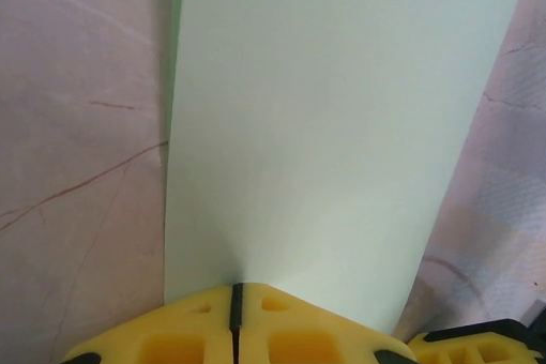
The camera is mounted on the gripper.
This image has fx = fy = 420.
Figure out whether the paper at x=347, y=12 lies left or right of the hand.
right
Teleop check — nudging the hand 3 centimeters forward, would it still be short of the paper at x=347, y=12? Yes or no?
No
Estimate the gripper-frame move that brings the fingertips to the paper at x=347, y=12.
Right: 2.3 centimeters, up: 6.0 centimeters, forward: 1.9 centimeters
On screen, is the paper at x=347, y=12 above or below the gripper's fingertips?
Above
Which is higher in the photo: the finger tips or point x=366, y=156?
Point x=366, y=156
